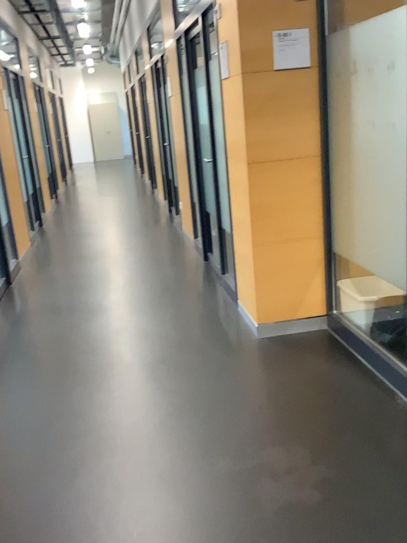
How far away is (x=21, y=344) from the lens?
13.7 ft

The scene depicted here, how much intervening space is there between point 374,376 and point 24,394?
1867 mm

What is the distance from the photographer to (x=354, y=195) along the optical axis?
374cm

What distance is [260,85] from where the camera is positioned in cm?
355

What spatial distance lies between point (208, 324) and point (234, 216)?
2.83ft

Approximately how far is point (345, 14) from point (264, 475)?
2590mm

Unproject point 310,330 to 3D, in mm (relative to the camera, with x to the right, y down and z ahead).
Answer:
(677, 371, 3945)

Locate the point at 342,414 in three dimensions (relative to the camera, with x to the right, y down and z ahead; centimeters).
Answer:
(64, 66, 287)

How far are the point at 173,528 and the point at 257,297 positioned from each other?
1.92m

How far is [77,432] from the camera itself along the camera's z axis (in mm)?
2918

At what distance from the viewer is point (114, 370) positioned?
361cm

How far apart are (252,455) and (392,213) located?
1798 mm

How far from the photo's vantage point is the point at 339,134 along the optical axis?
145 inches

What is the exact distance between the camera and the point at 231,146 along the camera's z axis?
144 inches

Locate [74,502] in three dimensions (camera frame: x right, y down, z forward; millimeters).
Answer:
(-494, 882, 2378)

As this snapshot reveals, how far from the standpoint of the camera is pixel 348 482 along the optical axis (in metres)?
2.36

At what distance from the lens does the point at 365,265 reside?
3.80 metres

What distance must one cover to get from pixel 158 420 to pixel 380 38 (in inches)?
94.2
